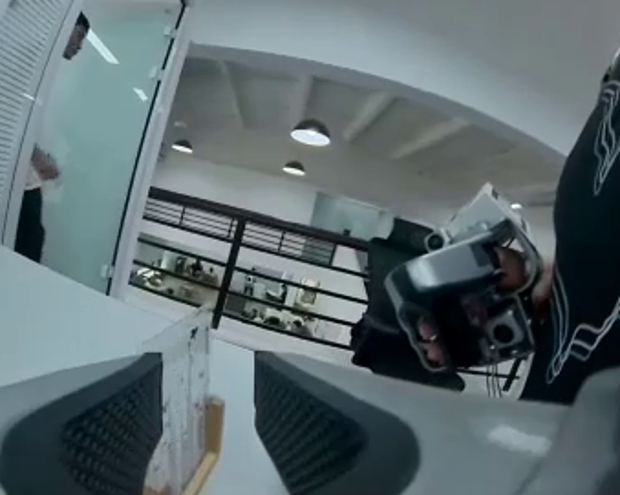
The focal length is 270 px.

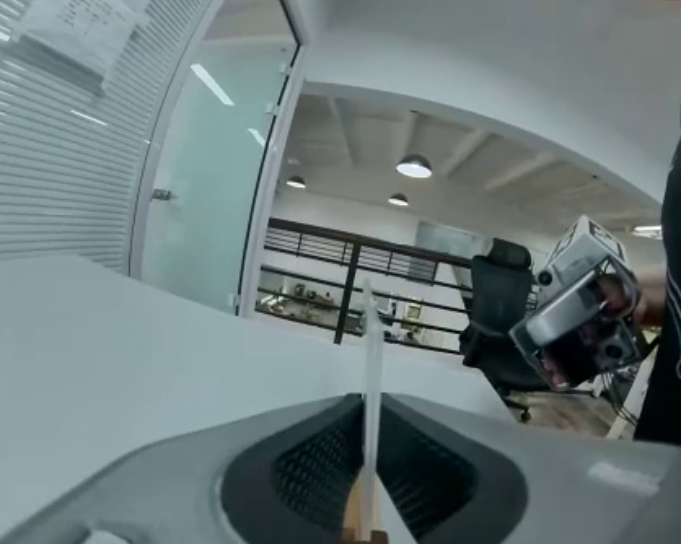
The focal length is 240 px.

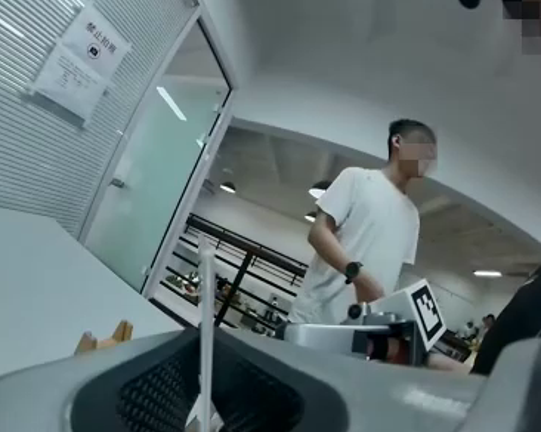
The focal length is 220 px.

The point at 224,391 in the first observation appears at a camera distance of 0.31 metres.
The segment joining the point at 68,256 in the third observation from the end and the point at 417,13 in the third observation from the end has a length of 3.31 metres.
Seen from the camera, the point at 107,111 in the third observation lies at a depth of 0.88 metres.
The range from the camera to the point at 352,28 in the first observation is 1.79 metres.
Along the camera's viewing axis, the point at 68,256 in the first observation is 1.43 metres out.
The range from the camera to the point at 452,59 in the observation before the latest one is 1.53 metres.
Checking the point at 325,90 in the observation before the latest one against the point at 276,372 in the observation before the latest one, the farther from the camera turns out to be the point at 325,90 in the observation before the latest one.
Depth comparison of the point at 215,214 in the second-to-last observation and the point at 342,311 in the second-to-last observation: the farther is the point at 342,311 in the second-to-last observation.
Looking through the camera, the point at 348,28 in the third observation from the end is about 1.78 metres away.
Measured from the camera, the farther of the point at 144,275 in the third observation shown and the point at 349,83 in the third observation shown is the point at 349,83 in the third observation shown.
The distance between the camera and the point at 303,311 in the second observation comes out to 2.22 metres.
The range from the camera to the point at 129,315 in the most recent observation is 0.45 metres.
